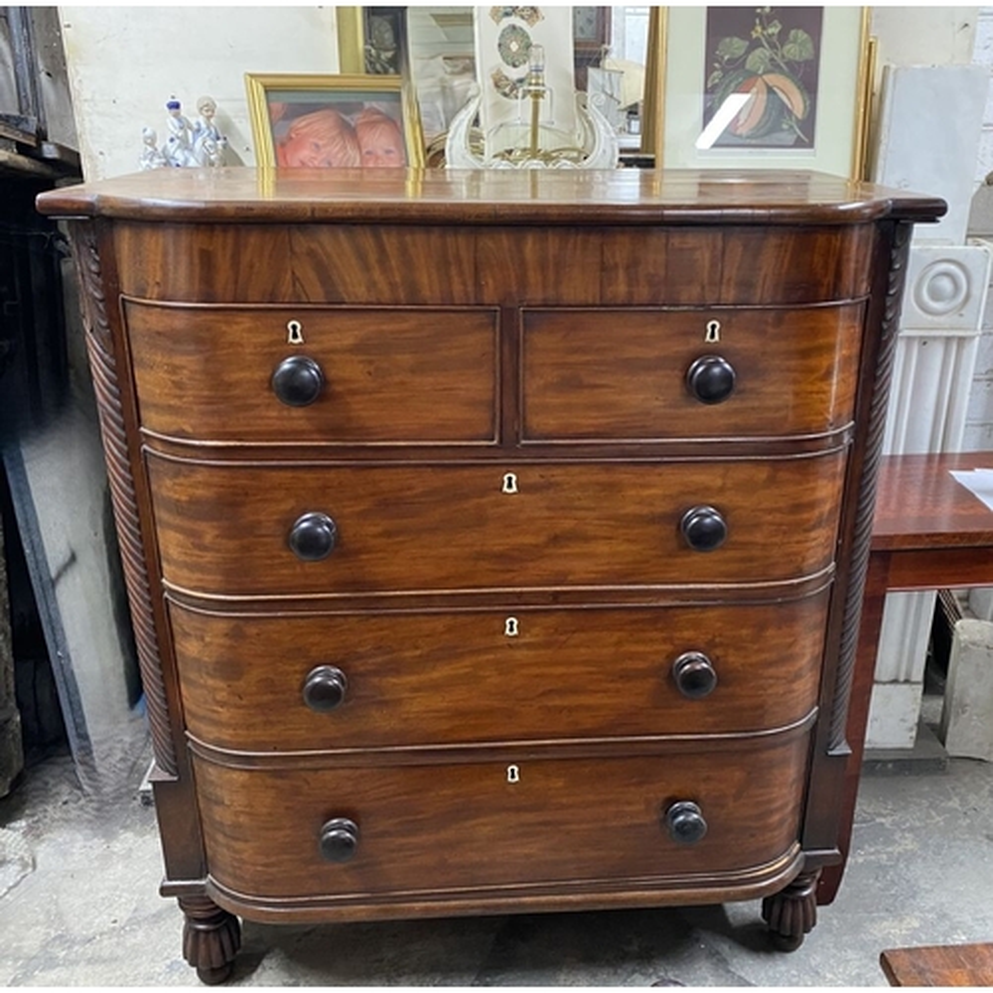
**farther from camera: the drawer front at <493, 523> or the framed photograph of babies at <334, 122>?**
The framed photograph of babies

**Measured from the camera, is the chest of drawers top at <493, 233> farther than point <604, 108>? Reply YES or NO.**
NO

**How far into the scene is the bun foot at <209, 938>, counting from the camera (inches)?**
About 92.7in

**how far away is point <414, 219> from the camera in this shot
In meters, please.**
About 1.908m

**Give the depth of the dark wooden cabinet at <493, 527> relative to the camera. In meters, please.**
About 2.071m

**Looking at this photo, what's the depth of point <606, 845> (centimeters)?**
About 227.6cm

